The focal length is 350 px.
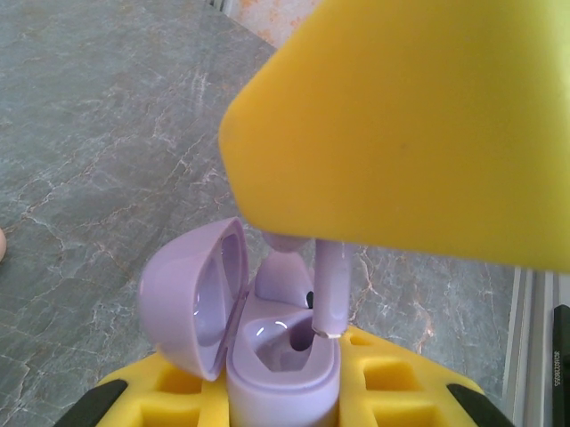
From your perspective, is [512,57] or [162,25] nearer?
[512,57]

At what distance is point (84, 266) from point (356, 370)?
0.236 meters

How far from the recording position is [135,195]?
0.999 feet

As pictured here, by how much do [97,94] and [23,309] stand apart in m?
0.249

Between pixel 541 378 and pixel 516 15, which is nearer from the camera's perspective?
pixel 516 15

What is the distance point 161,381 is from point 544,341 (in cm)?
43.8

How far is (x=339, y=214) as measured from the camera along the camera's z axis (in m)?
0.038

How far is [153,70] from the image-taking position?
1.455ft

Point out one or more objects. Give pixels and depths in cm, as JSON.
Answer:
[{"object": "open lavender case", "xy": [280, 365], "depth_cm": 6.6}, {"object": "lavender earbud", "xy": [329, 285], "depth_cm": 6.3}]

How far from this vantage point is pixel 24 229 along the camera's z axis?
24.9 centimetres

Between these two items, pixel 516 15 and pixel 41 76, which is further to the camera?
pixel 41 76

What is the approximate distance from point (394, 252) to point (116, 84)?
14.30 inches

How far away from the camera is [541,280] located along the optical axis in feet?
1.447

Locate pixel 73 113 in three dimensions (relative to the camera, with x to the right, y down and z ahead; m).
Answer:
(-0.205, -0.100, 0.343)

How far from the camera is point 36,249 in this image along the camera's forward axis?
243 mm

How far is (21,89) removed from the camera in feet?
1.119

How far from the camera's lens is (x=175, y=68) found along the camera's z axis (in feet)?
1.526

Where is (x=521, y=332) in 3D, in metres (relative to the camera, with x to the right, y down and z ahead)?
(0.252, 0.124, 0.363)
